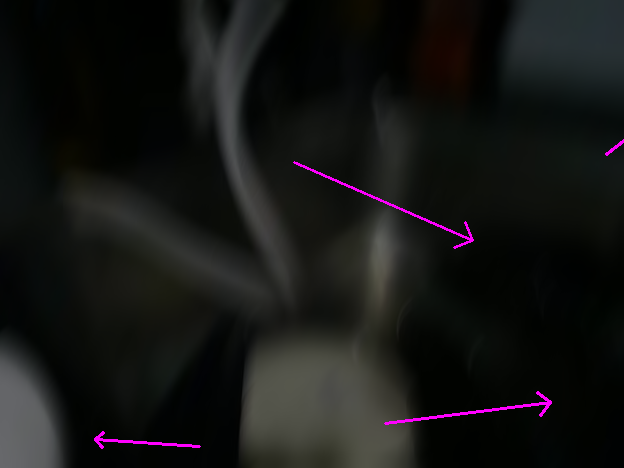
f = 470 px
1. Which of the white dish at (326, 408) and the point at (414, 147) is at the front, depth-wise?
the white dish at (326, 408)
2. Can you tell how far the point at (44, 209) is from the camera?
about 358 millimetres
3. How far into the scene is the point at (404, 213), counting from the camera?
about 616 millimetres
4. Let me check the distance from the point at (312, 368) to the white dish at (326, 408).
about 48 millimetres
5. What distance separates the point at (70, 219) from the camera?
about 384 millimetres
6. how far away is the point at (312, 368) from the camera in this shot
about 455 millimetres
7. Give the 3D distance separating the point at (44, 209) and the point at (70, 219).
about 28 millimetres
